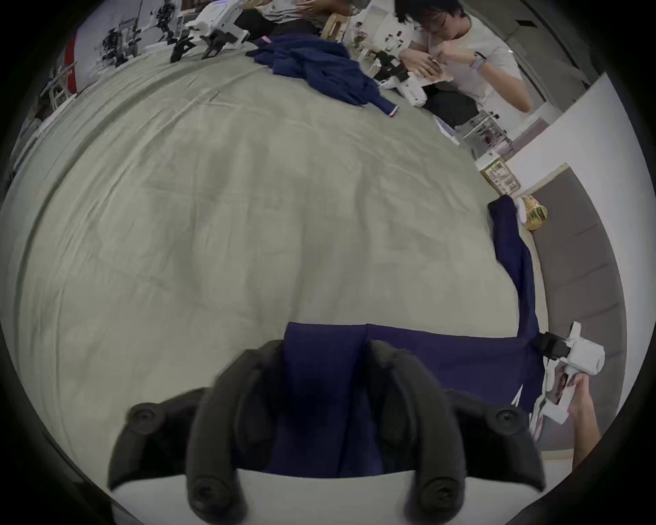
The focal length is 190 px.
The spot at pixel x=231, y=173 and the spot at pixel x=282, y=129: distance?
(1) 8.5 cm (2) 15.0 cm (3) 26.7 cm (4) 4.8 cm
(1) 8.5 cm
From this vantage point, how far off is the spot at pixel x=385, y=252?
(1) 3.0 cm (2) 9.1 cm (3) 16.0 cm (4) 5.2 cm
(3) 16.0 cm
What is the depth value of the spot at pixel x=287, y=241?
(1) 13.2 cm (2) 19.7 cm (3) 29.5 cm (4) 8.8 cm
(1) 13.2 cm
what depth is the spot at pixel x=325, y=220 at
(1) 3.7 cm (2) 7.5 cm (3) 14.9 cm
(3) 14.9 cm
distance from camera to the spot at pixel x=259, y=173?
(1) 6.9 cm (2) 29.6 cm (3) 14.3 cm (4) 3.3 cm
(3) 14.3 cm
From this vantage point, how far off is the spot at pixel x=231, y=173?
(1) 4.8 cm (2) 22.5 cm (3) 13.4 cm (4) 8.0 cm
(3) 13.4 cm
